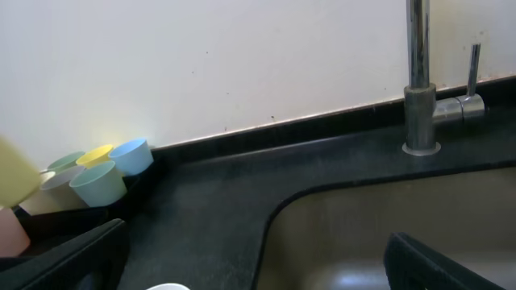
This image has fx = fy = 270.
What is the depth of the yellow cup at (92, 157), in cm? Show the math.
Real size ≈ 7.3 cm
Edge pixels: (77, 164), (110, 151)
Size in pixels = √((110 - 77)² + (164 - 151)²) = 35 px
Distance = focal length · real size / size in pixels = 270 · 7.3 / 35 = 56.3 cm
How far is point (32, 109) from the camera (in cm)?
59.7
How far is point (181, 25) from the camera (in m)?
0.457
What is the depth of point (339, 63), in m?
0.443
